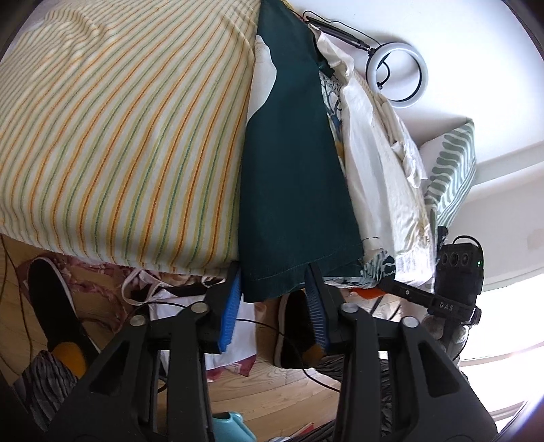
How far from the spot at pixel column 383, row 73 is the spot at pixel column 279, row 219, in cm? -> 71.2 cm
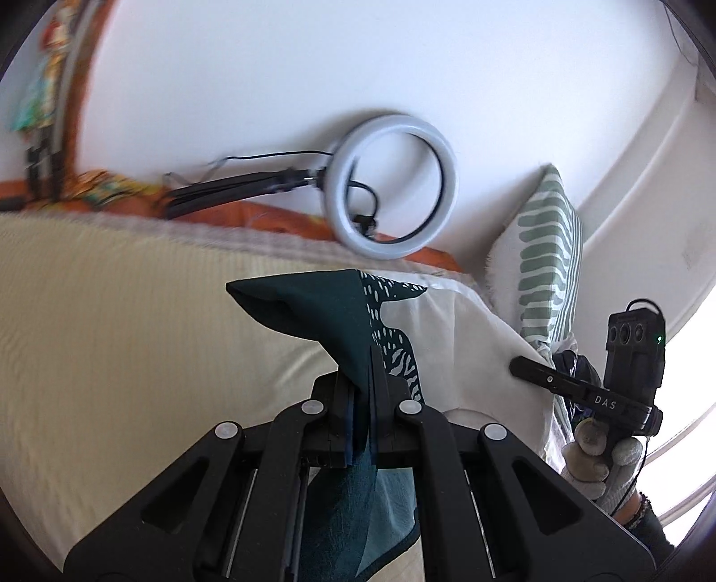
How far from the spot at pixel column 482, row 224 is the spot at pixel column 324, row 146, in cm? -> 50.9 cm
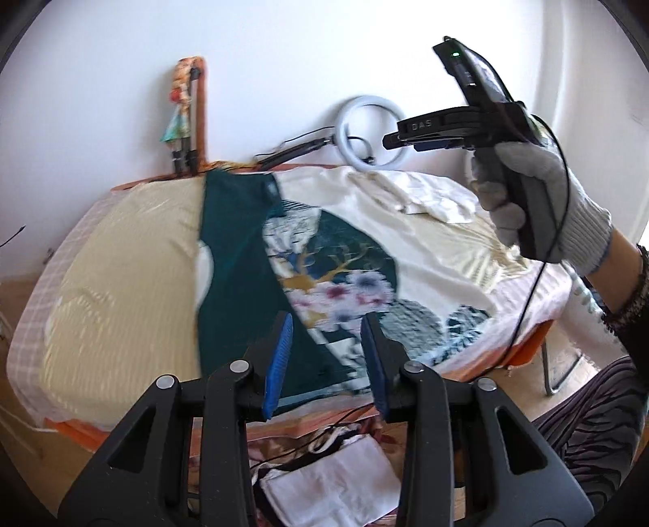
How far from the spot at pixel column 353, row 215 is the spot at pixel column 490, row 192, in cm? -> 30.3 cm
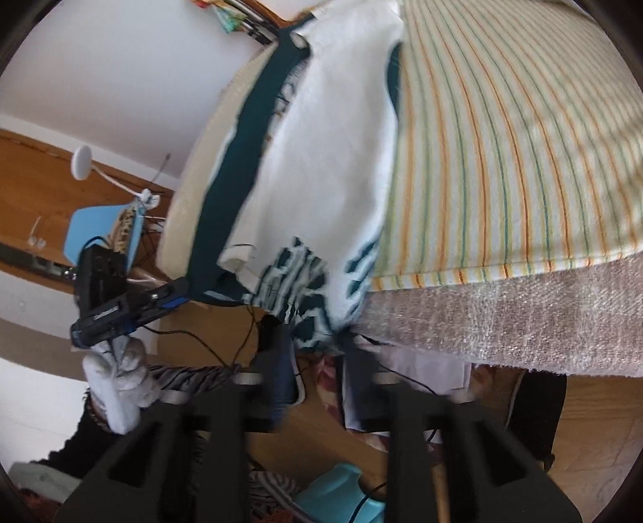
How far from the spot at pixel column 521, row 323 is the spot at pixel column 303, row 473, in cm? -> 82.9 cm
